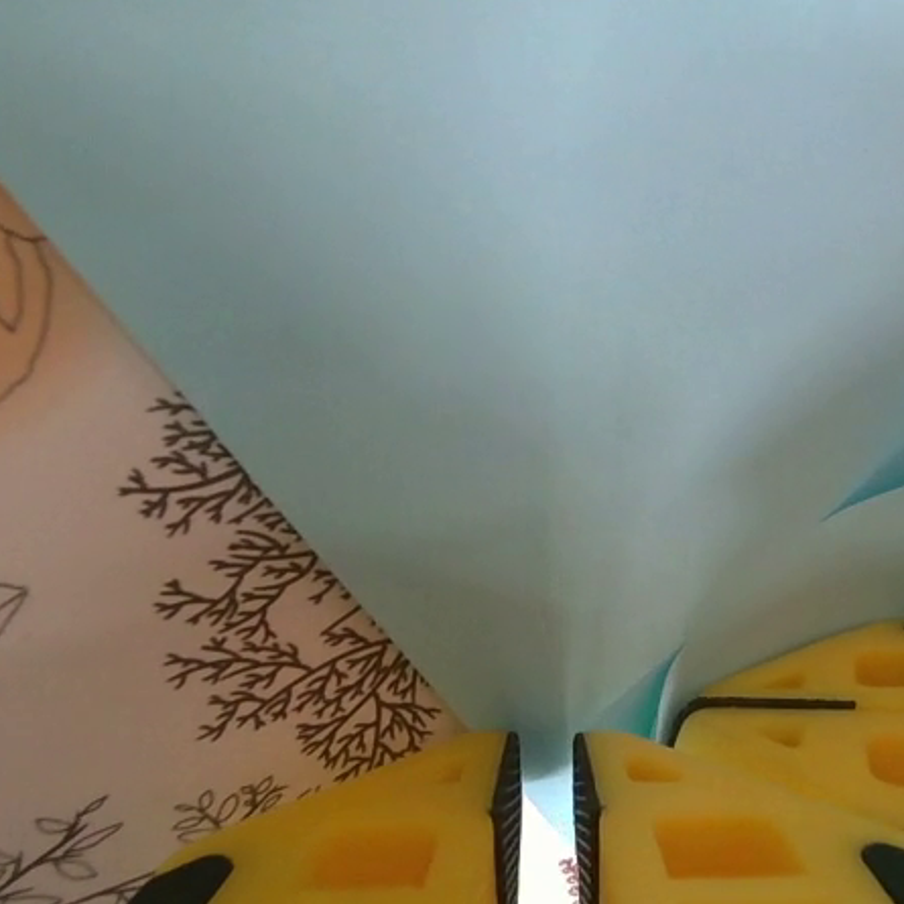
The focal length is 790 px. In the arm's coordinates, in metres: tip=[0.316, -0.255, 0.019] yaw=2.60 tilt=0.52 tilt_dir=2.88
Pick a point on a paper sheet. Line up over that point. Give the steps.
Paper sheet: pixel (559, 291)
Where the gripper would land: (538, 752)
Gap right in the picture ≈ 0.003 m
Gap up in the picture ≈ 0.054 m
Picture right, in the arm's axes = (cos(yaw), sin(yaw)) = (cos(2.60), sin(2.60)) = (-0.857, 0.516)
Picture up, in the arm's axes = (-sin(yaw), cos(yaw)) = (-0.516, -0.857)
Move = gap right · picture right + gap up · picture up = 0.003 · (-0.857, 0.516) + 0.054 · (-0.516, -0.857) = (-0.030, -0.045) m
Goal = tip + move = (0.316, -0.255) + (-0.030, -0.045) = (0.286, -0.300) m
Length of the move = √((-0.030)² + (-0.045)²) = 0.054 m
Lined up to begin with (within 0.02 m)? 0.054 ≥ 0.02, so no
